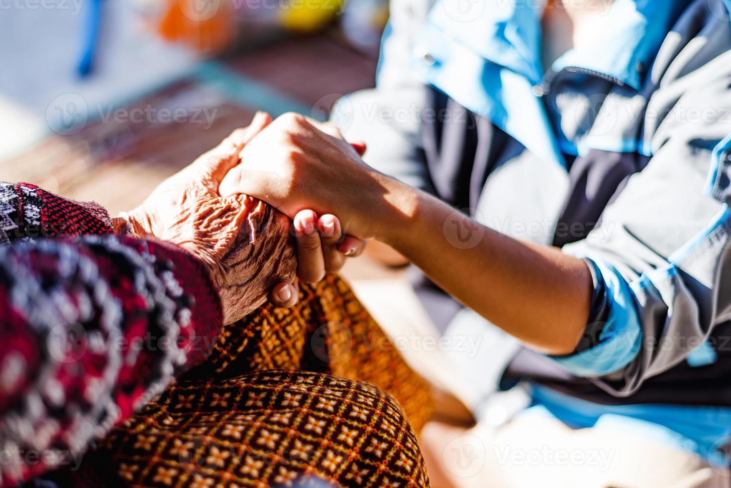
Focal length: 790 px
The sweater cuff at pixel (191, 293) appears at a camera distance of 55.1 centimetres.
